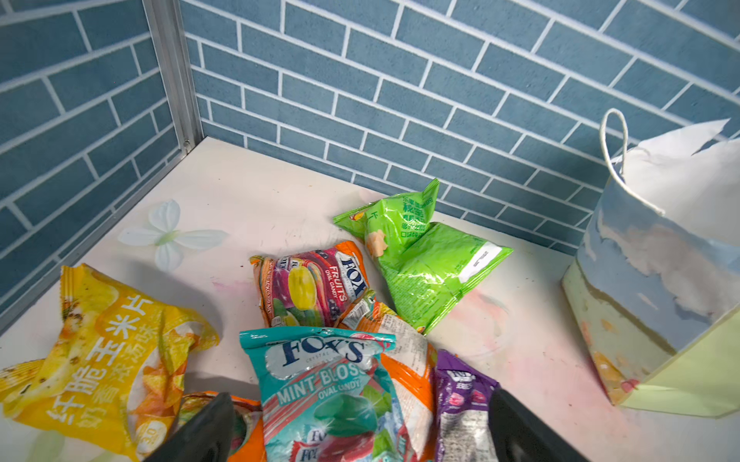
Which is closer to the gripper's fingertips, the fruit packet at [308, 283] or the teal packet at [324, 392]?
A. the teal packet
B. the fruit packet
A
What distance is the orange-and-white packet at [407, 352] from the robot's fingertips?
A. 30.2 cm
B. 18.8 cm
B
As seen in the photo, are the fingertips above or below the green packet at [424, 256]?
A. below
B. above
A
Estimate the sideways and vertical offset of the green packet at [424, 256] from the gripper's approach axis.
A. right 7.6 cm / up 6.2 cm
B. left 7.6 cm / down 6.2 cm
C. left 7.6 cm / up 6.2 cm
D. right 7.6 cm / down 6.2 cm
D
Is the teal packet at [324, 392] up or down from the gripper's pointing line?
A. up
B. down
B
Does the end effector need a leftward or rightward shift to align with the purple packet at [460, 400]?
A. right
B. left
A
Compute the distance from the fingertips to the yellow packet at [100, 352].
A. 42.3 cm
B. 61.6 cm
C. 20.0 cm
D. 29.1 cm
C
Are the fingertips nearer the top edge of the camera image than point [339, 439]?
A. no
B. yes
B
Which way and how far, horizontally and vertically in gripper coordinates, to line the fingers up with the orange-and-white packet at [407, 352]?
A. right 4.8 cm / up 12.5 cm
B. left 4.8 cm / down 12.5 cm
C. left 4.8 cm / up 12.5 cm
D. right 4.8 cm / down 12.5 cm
D
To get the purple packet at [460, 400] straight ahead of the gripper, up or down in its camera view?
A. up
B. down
B
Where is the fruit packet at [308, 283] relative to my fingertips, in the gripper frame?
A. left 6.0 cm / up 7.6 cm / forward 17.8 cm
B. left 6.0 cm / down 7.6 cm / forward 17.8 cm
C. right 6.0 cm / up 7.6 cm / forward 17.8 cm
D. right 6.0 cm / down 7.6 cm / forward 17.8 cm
B
